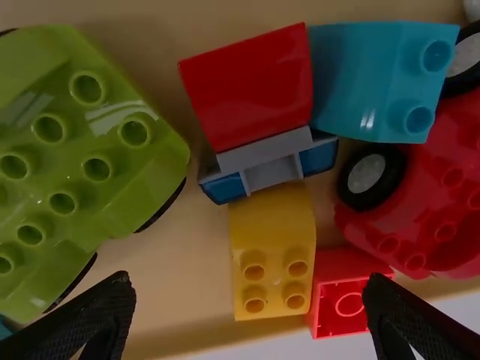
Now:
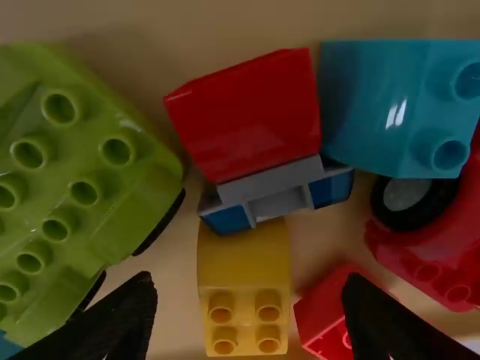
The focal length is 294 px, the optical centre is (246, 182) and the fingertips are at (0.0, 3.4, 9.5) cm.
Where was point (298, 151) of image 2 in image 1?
[292, 121]
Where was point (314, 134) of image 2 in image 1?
[307, 104]
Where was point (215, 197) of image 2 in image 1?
[213, 168]
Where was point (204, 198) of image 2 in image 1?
[202, 169]
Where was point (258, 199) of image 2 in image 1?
[254, 167]
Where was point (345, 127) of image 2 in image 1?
[331, 100]
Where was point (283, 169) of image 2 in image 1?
[277, 138]
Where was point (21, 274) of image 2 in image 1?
[19, 246]
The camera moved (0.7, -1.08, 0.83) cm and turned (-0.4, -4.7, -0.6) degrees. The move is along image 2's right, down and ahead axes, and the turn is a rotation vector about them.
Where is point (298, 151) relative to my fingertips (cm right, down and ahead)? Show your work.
Match in image 1: (292, 121)
Lens distortion: small
Without the rotation = (292, 121) rotated by (0.4, 4.7, 0.6) degrees = (318, 118)
Shift in y = 118 - 151 = -33 px
Pixels from centre = 118 - 182 = -64 px
Depth = (focal length * move down - pixels from centre * move ahead) / shift = (294 * (-1.08) - (-64) * 0.83) / (-33) = (-317.52 - (-53.12)) / (-33) = -264.4 / (-33) = 8.0 cm
Right of the camera = (x - centre x) * depth / focal length = (298 - 246) * 8.0 / 294 = 1.4 cm
Down from the camera = (y - centre y) * depth / focal length = (151 - 182) * 8.0 / 294 = -0.8 cm
Offset = (right, down, depth) - fingertips = (1.4, -0.8, 8.0) - (0.0, 3.4, 9.5) = (1.4, -4.2, -1.5) cm
Between the fingers? no
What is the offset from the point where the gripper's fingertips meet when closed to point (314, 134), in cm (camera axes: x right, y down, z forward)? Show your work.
Match in image 1: (307, 104)
Lens distortion: small
Without the rotation = (307, 104) rotated by (0.4, 4.7, 0.6) degrees = (334, 101)
Shift in y = 101 - 134 = -33 px
Pixels from centre = 101 - 182 = -81 px
Depth = (focal length * move down - pixels from centre * move ahead) / shift = (294 * (-1.08) - (-81) * 0.83) / (-33) = (-317.52 - (-67.23)) / (-33) = -250.29 / (-33) = 7.6 cm
Right of the camera = (x - centre x) * depth / focal length = (314 - 246) * 7.6 / 294 = 1.8 cm
Down from the camera = (y - centre y) * depth / focal length = (134 - 182) * 7.6 / 294 = -1.2 cm
Offset = (right, down, depth) - fingertips = (1.8, -1.2, 7.6) - (0.0, 3.4, 9.5) = (1.8, -4.6, -1.9) cm
Between the fingers? no
